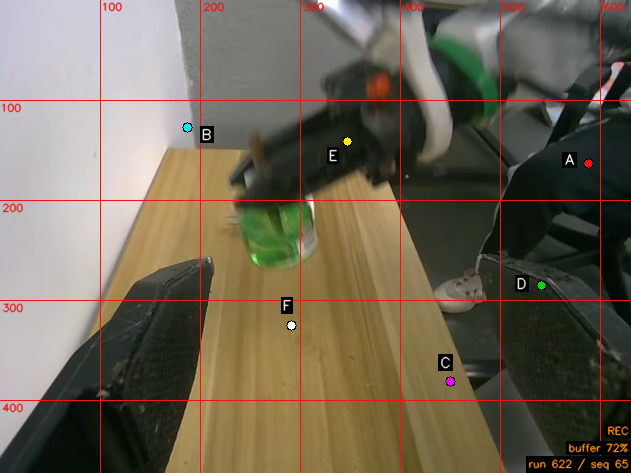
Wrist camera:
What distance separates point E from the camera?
Roughly 18.8 centimetres.
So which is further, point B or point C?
That's point B.
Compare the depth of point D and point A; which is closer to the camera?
That would be point D.
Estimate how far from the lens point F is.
Point F sits about 31.8 centimetres away.
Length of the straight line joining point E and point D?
12.7 centimetres or so.
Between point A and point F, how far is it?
~88.2 centimetres
